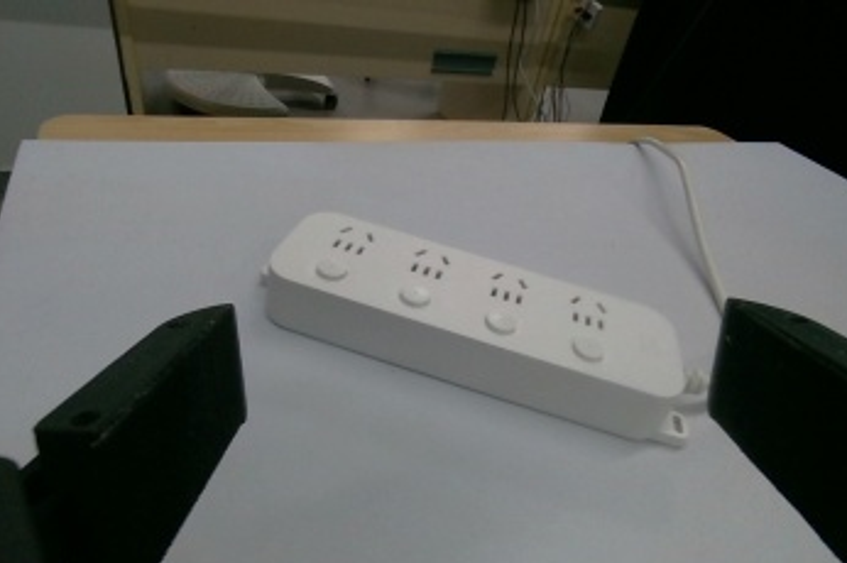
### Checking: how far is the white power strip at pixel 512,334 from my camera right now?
0.245m

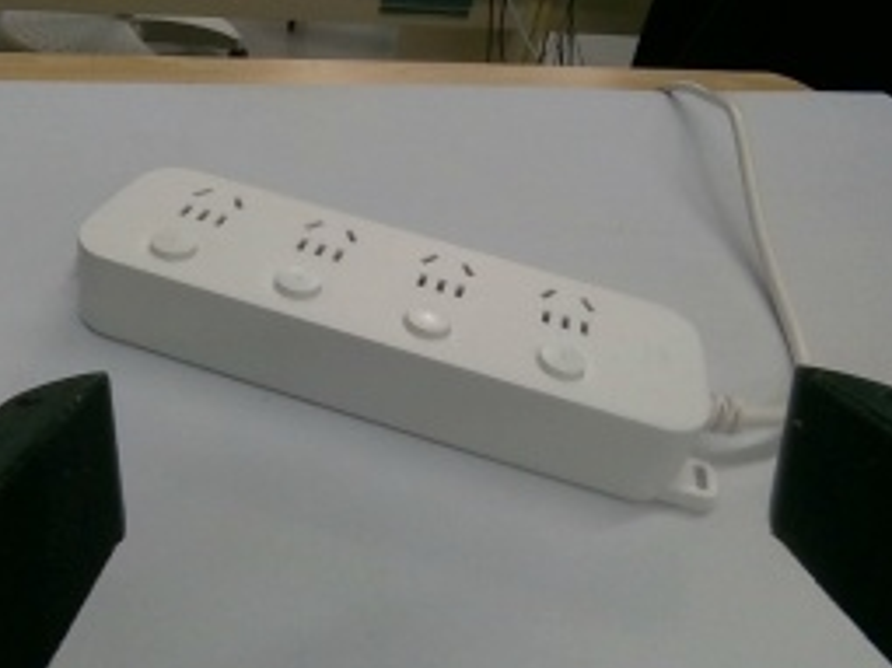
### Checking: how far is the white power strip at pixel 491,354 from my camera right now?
0.227m

